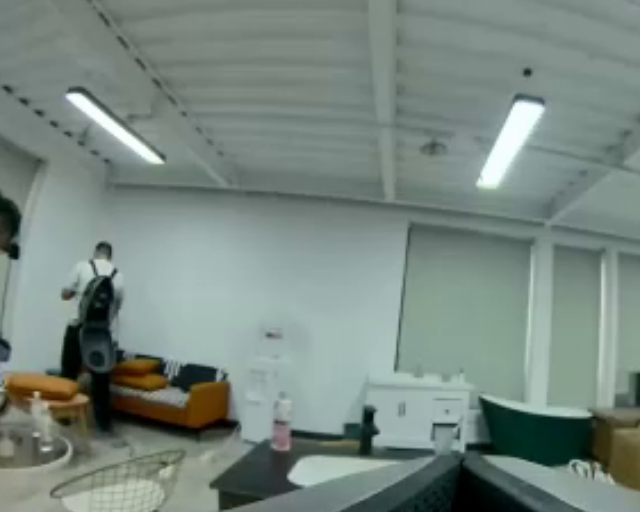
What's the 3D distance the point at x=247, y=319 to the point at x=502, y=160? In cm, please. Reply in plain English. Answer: The Euclidean distance from the point at x=247, y=319 to the point at x=502, y=160 measures 303.1 cm.
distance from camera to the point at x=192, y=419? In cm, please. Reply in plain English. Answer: Relative to the camera, the point at x=192, y=419 sits at a depth of 314.6 cm.
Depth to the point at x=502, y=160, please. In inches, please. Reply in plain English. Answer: Seen from the camera, the point at x=502, y=160 lies at a depth of 85.3 in.
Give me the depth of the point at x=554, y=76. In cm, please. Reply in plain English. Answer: The distance from the camera to the point at x=554, y=76 is 164.8 cm.
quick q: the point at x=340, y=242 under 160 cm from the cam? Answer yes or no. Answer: No.
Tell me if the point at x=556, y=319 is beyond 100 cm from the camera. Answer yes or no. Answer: Yes.
